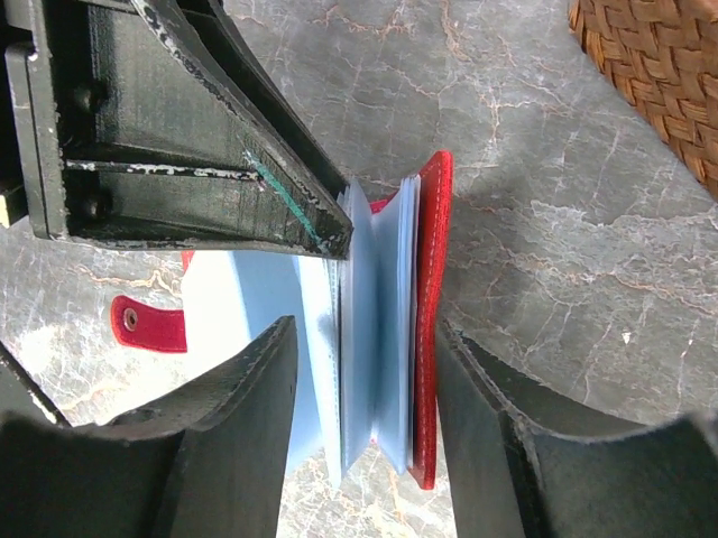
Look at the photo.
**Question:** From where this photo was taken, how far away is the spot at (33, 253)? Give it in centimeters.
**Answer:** Somewhere near 30.4 cm.

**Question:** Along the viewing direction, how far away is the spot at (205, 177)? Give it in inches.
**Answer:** Maybe 5.4 in.

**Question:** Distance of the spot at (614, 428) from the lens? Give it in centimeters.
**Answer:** It's roughly 6.7 cm from the lens.

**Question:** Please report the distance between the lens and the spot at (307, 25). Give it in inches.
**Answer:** It's about 9.0 in away.

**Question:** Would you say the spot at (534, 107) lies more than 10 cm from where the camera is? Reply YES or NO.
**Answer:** YES

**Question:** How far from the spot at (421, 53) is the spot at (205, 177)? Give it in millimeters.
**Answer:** Around 119 mm, point to point.

